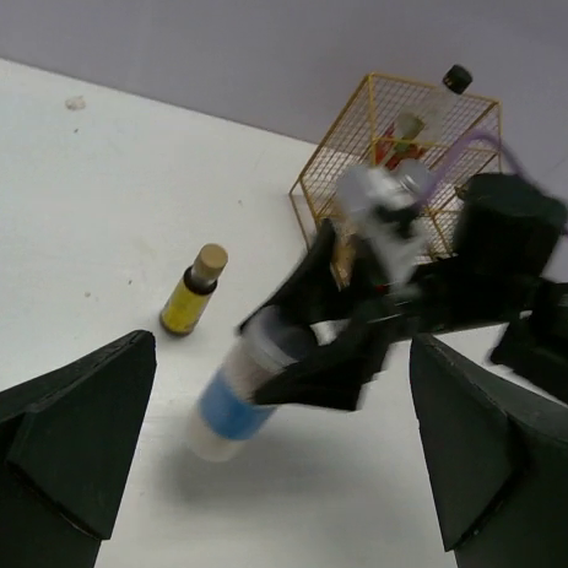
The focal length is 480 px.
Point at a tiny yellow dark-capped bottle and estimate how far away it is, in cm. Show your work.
Position in the image: (193, 291)
Opposite edges: (180, 280), (210, 298)
Size in the image = √((210 - 180)² + (298 - 280)²) = 35 px
Real size ≈ 3.5 cm
Depth = focal length · real size / size in the image = 480 · 3.5 / 35 = 48.0 cm
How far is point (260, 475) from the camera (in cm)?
53.2
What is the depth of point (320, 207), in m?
0.772
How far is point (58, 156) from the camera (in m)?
0.615
